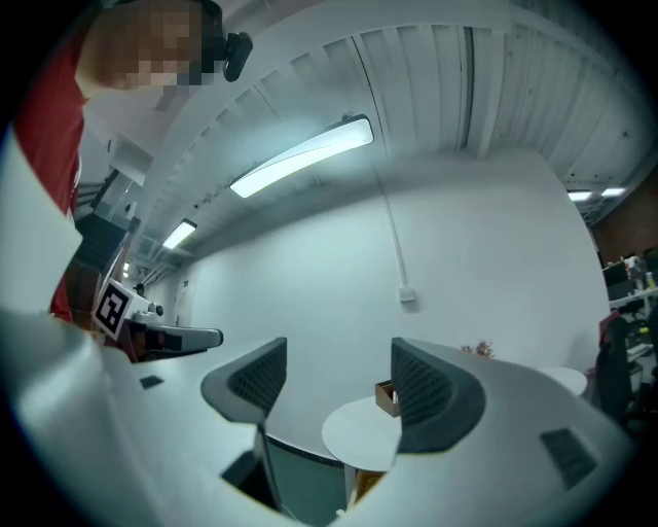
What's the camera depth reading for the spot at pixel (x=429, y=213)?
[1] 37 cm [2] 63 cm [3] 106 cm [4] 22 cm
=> [3] 106 cm
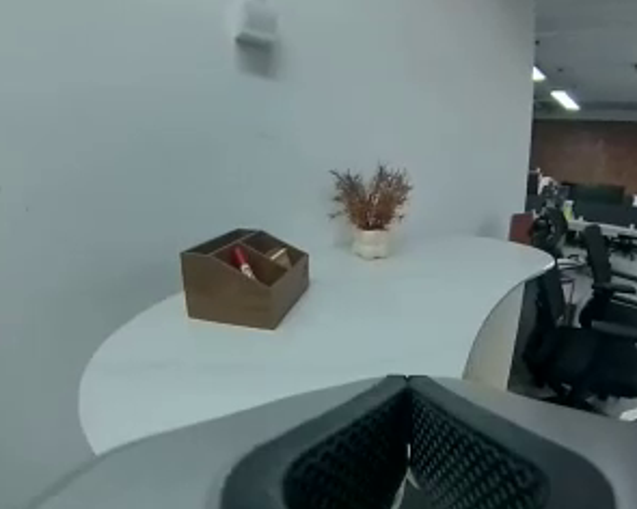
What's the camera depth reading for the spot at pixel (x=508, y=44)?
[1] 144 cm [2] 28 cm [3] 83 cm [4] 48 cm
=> [1] 144 cm
